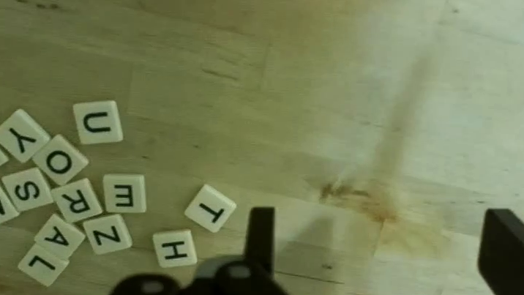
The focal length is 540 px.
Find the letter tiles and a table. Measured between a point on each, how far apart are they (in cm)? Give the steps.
Letter tiles: pixel (77, 200), depth ≈ 25.3 cm
Table: pixel (465, 135), depth ≈ 24.9 cm
Difference across the image ≈ 18.4 cm
Depth difference = 25.3 − 24.9 = 0.4 cm
Distance = √(difference across the image² + depth difference²) = √(18.4² + 0.4²) = 18.4 cm
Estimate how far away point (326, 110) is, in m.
0.243
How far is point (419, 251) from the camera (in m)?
0.271
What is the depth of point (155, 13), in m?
0.226
